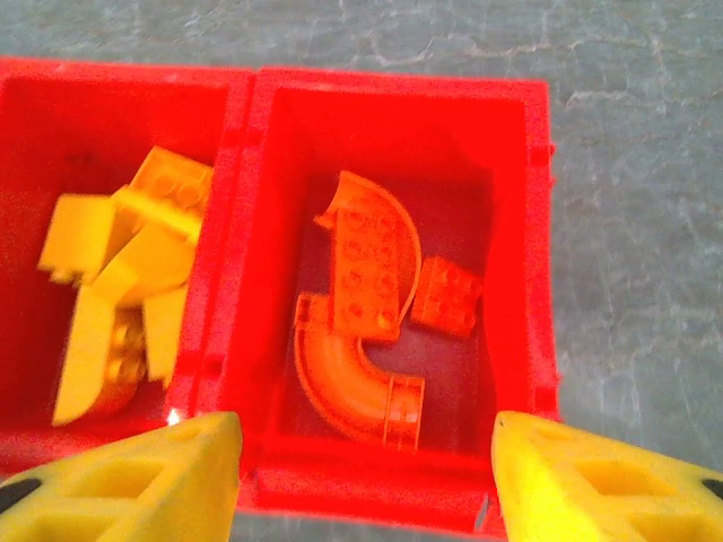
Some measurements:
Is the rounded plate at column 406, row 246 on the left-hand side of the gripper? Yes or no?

no

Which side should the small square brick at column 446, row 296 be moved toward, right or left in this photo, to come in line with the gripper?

left

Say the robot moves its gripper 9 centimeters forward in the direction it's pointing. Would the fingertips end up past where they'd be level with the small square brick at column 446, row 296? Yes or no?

no

